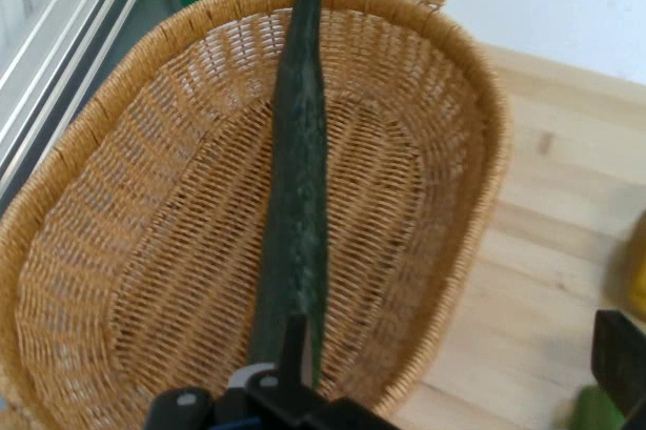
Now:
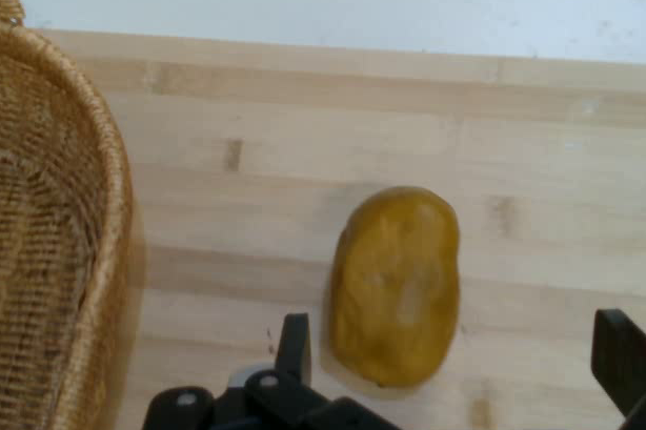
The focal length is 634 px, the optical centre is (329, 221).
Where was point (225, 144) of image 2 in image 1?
[540, 134]
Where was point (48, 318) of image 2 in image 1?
[396, 219]
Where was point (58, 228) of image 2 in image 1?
[408, 162]
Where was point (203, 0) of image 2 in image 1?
[528, 28]
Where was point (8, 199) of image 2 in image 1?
[372, 134]
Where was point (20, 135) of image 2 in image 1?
[389, 91]
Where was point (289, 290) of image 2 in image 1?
[580, 249]
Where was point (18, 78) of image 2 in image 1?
[409, 49]
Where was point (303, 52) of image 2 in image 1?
[611, 81]
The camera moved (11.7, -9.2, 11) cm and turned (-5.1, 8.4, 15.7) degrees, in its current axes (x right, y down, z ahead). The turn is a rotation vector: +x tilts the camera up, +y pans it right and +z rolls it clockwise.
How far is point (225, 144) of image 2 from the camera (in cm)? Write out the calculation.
Same point in image 1: (540, 134)
Lens distortion: small
With the camera's turn undone = (540, 134) rotated by (5.1, -8.4, -15.7) degrees = (407, 39)
Shift in x = 407 − 225 = 182 px
Pixels from centre = 407 − 329 = 78 px
Depth = (focal length × move right − pixels from centre × move ahead) / shift = (634 × 11.7 − 78 × 11) / 182 = (7417.8 − 858) / 182 = 6559.8 / 182 = 36.0 cm
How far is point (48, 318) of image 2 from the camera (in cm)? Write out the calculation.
Same point in image 1: (396, 219)
Lens distortion: small
With the camera's turn undone = (396, 219) rotated by (5.1, -8.4, -15.7) degrees = (293, 158)
Shift in x = 293 − 48 = 245 px
Pixels from centre = 293 − 329 = -36 px
Depth = (focal length × move right − pixels from centre × move ahead) / shift = (634 × 11.7 − (-36) × 11) / 245 = (7417.8 − (-396)) / 245 = 7813.8 / 245 = 31.9 cm
